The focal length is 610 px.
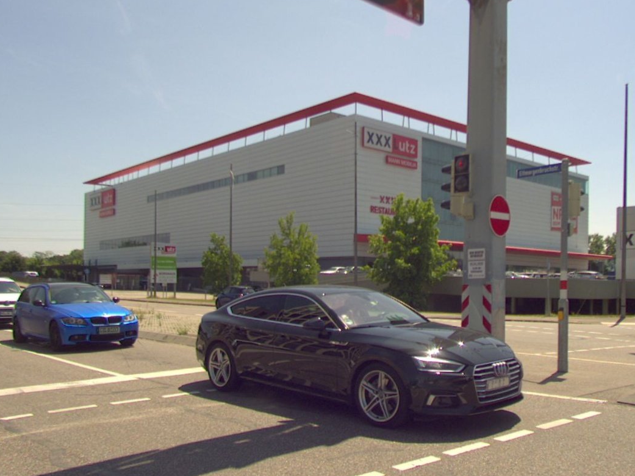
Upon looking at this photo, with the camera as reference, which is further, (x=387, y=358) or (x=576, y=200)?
(x=576, y=200)

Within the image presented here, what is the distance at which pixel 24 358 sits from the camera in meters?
12.1

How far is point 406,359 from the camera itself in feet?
19.2

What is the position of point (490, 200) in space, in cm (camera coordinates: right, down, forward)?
(240, -50, 846)

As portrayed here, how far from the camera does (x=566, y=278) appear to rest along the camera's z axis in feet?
32.8

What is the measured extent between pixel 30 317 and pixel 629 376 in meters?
12.4

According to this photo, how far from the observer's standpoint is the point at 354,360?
6541 mm

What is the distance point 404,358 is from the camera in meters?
5.96

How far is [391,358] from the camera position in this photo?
5875mm

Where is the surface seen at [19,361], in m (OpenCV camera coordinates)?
(-5.73, 2.31, 11.67)

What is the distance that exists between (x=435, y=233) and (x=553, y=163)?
97.3ft

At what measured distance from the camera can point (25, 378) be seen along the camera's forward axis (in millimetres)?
9480

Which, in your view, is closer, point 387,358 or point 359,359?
point 387,358

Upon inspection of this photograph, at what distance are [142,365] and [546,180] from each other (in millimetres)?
7720

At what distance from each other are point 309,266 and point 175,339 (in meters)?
38.4

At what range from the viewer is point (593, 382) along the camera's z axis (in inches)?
350

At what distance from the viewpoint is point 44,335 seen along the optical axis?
43.8 feet

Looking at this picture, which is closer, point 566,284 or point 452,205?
point 452,205

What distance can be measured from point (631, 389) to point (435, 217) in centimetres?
3203

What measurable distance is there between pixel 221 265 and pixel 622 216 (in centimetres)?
3774

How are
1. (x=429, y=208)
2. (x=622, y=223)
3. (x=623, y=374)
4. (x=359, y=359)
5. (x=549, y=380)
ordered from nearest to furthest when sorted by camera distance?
1. (x=359, y=359)
2. (x=549, y=380)
3. (x=623, y=374)
4. (x=622, y=223)
5. (x=429, y=208)

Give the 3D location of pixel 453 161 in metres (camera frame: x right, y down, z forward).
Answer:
(2.08, -1.12, 9.32)

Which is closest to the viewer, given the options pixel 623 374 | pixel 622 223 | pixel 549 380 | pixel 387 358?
pixel 387 358
